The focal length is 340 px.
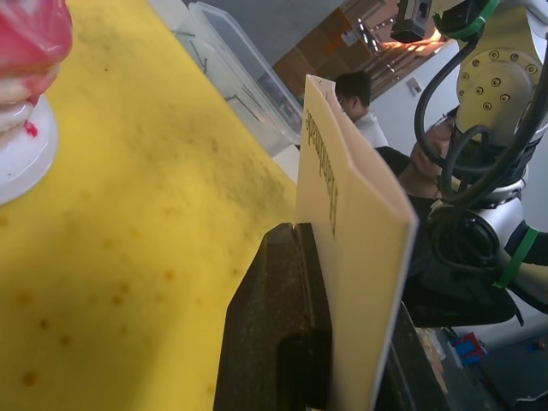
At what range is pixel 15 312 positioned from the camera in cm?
12.1

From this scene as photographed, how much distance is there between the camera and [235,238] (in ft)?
0.868

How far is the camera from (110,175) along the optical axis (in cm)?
19.6

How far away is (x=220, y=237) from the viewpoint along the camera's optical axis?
0.250 m

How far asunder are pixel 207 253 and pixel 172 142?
0.098 m

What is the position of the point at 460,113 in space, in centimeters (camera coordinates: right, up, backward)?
(14.3, 7.2, -26.7)

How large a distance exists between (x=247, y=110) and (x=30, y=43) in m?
0.332

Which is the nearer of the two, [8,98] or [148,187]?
[8,98]

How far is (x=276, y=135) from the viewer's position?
0.434 metres

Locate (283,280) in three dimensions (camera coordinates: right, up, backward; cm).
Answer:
(0.1, -1.4, -6.5)

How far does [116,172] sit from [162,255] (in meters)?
0.058

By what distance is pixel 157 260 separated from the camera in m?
0.190

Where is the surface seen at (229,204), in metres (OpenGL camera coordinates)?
(-0.040, 0.001, -0.287)

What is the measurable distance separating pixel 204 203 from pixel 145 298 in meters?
0.102

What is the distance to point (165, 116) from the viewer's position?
28.3 cm

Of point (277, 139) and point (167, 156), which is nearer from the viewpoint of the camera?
point (167, 156)

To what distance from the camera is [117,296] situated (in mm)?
156

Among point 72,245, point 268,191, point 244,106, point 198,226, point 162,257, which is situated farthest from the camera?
point 244,106

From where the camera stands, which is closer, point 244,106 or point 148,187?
point 148,187

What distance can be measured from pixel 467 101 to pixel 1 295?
0.989ft

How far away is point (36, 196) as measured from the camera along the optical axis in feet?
0.505

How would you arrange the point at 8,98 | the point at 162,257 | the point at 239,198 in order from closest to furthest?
the point at 8,98, the point at 162,257, the point at 239,198

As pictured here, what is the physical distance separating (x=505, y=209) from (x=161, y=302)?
0.992ft
